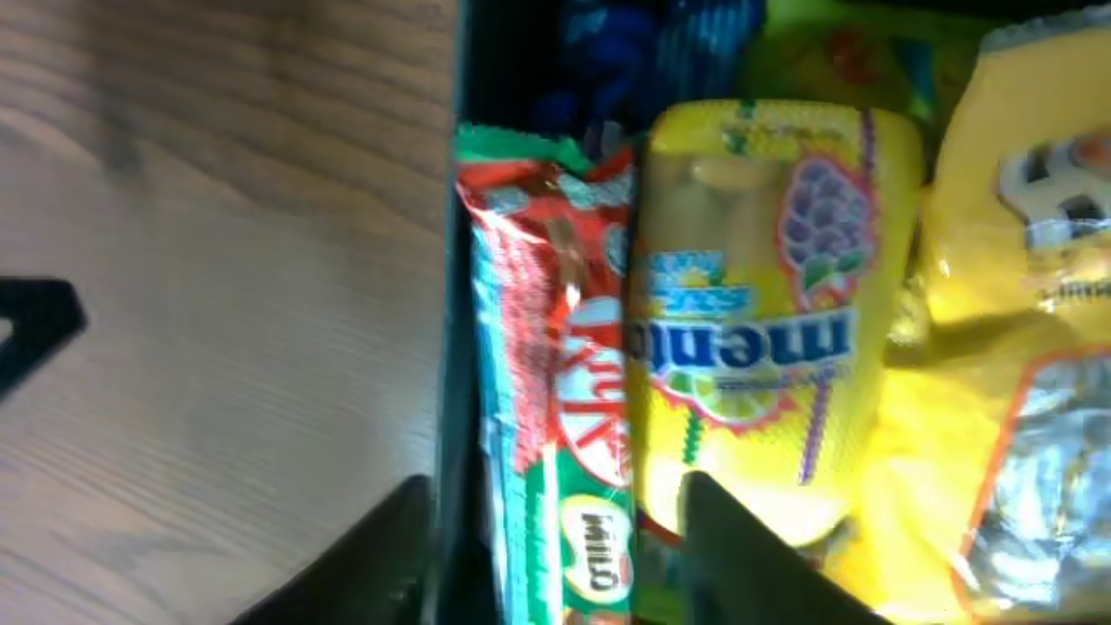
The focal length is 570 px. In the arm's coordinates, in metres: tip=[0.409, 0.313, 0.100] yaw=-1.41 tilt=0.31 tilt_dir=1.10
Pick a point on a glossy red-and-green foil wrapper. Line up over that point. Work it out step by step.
Glossy red-and-green foil wrapper: at (540, 400)
Going straight down, the gripper lands at: (574, 461)
Error right in the picture ≈ -0.006 m
Error up in the picture ≈ 0.013 m
Picture right, in the arm's axes = (cos(yaw), sin(yaw)) = (cos(-1.41), sin(-1.41)) = (0.160, -0.987)
Picture up, in the arm's axes = (-sin(yaw), cos(yaw)) = (0.987, 0.160)
Move = error right × picture right + error up × picture up = -0.006 × (0.160, -0.987) + 0.013 × (0.987, 0.160) = (0.012, 0.008) m
New position = tip + move = (0.409, 0.313) + (0.012, 0.008) = (0.421, 0.321) m
Distance to move = √(0.012² + 0.008²) = 0.014 m
Lined up before moving (within 0.02 m)? 0.014 < 0.02, so yes
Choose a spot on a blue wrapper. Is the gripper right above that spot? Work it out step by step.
Blue wrapper: at (660, 35)
Going straight down, the gripper lands at: (574, 461)
Error right in the picture ≈ 0.009 m
Error up in the picture ≈ 0.090 m
Picture right, in the arm's axes = (cos(yaw), sin(yaw)) = (cos(-1.41), sin(-1.41)) = (0.160, -0.987)
Picture up, in the arm's axes = (-sin(yaw), cos(yaw)) = (0.987, 0.160)
Move = error right × picture right + error up × picture up = 0.009 × (0.160, -0.987) + 0.090 × (0.987, 0.160) = (0.090, 0.006) m
New position = tip + move = (0.409, 0.313) + (0.090, 0.006) = (0.499, 0.319) m
Distance to move = √(0.090² + 0.006²) = 0.090 m
Lined up (within 0.02 m)? 0.090 ≥ 0.02, so no
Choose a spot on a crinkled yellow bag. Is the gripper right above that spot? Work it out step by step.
Crinkled yellow bag: at (1025, 261)
Going straight down, the gripper lands at: (574, 461)
Error right in the picture ≈ 0.084 m
Error up in the picture ≈ 0.040 m
Picture right, in the arm's axes = (cos(yaw), sin(yaw)) = (cos(-1.41), sin(-1.41)) = (0.160, -0.987)
Picture up, in the arm's axes = (-sin(yaw), cos(yaw)) = (0.987, 0.160)
Move = error right × picture right + error up × picture up = 0.084 × (0.160, -0.987) + 0.040 × (0.987, 0.160) = (0.053, -0.077) m
New position = tip + move = (0.409, 0.313) + (0.053, -0.077) = (0.462, 0.236) m
Distance to move = √(0.053² + (-0.077)²) = 0.093 m
Lined up (within 0.02 m)? 0.093 ≥ 0.02, so no
